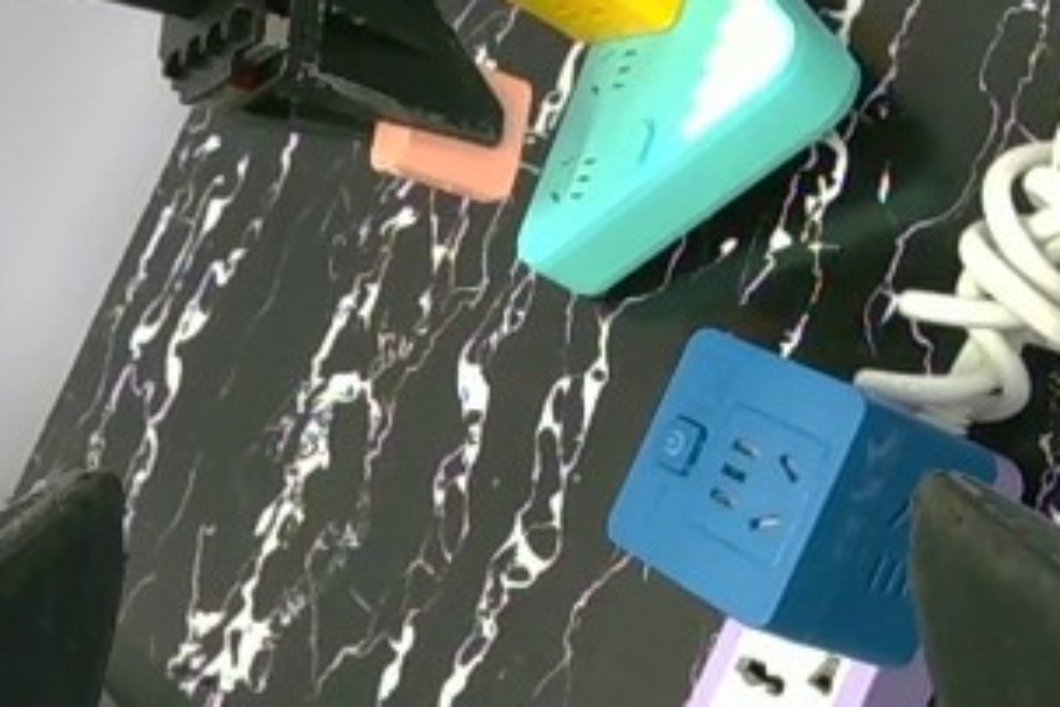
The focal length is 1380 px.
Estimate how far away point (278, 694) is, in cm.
55.5
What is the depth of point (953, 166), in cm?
42.0
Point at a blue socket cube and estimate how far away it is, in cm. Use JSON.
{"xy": [795, 491], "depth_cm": 30.5}
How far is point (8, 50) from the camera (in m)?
0.77
